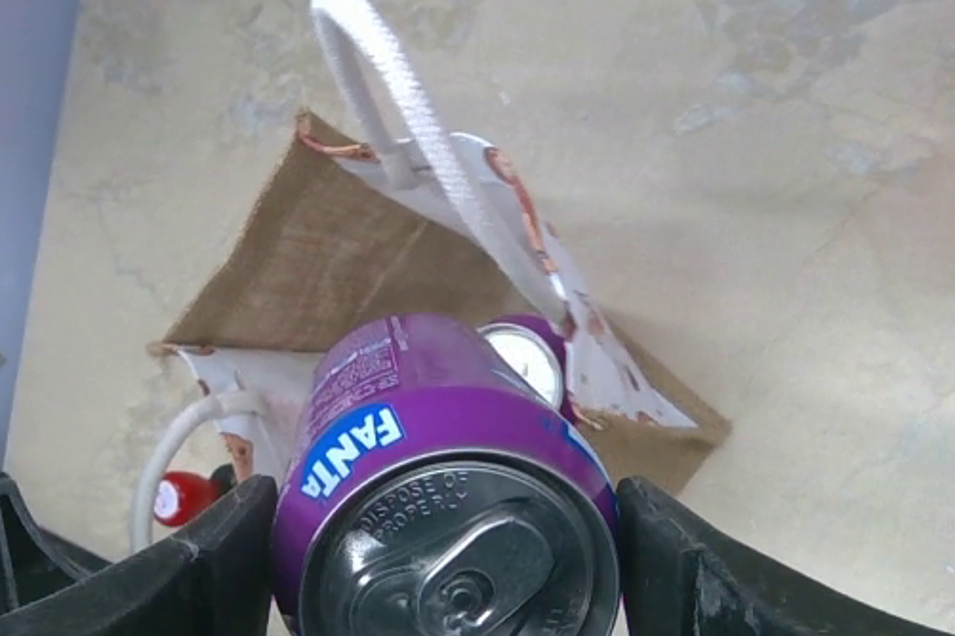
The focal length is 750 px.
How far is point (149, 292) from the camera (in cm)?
58.0
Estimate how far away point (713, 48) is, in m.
0.387
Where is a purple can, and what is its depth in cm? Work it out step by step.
Location: (441, 537)
Endpoints: (275, 526), (614, 526)
Size in pixels = 614 - 275 = 339 px
Real size ~ 5.7 cm
Depth = focal length * real size / size in pixels = 750 * 5.7 / 339 = 12.6 cm
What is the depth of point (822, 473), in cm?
36.0
